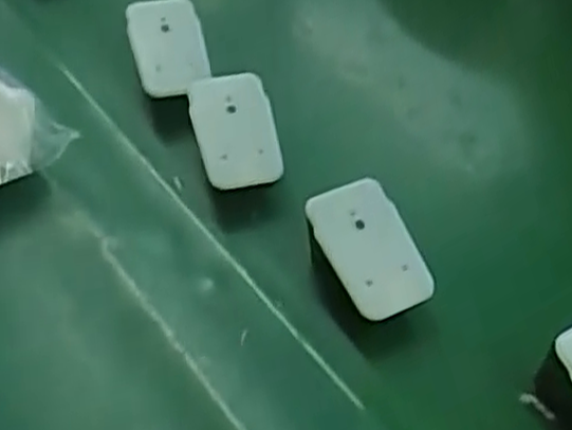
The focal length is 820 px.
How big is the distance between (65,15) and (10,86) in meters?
0.191

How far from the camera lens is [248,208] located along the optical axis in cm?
43.9

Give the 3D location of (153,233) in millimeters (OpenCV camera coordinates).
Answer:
(-70, 10, 429)

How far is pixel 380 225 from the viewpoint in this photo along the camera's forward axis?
0.391 metres

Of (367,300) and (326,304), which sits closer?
(367,300)

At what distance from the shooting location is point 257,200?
43.8 cm

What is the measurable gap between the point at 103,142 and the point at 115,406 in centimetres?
13.8

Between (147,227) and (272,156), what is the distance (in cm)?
7.7

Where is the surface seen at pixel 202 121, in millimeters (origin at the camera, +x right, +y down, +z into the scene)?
(-44, -49, 430)

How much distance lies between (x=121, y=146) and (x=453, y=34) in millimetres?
352

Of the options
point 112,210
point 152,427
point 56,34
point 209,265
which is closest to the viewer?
point 152,427

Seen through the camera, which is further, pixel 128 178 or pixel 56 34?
pixel 56 34

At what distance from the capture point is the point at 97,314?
14.67 inches

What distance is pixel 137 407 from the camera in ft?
1.210

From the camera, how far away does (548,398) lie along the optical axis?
37.1 centimetres

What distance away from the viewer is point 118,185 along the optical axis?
44.6 centimetres

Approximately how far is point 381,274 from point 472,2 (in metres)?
0.360

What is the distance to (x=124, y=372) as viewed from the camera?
373 millimetres

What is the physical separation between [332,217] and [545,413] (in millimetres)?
131

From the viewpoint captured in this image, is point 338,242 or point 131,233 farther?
point 131,233

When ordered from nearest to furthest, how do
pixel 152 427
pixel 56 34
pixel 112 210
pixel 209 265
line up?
1. pixel 152 427
2. pixel 209 265
3. pixel 112 210
4. pixel 56 34

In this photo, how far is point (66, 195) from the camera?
17.42 inches

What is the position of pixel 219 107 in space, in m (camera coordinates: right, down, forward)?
(-0.035, -0.057, 0.431)
